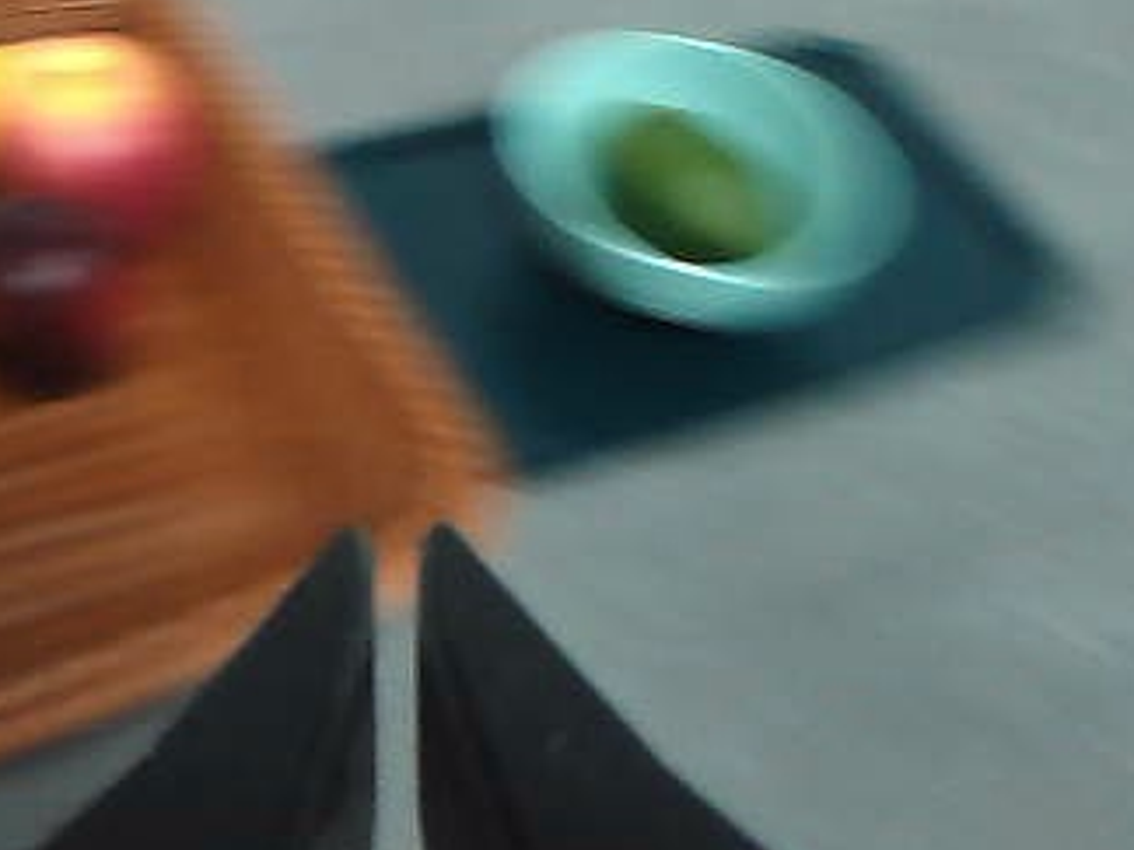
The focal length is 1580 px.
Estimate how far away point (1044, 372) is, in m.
0.572
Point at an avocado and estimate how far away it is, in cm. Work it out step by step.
Position in the image: (687, 194)
Opposite edges: (618, 126), (747, 255)
Size in the image = sqrt((747 - 618)**2 + (255 - 126)**2) = 182 px
Actual size ~ 6.7 cm
Distance from the camera = focal length * actual size / size in the image = 1580 * 6.7 / 182 = 58.2 cm
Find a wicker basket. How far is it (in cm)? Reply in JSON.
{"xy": [127, 522], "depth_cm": 49.0}
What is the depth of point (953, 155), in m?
0.642
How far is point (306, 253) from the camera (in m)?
0.499
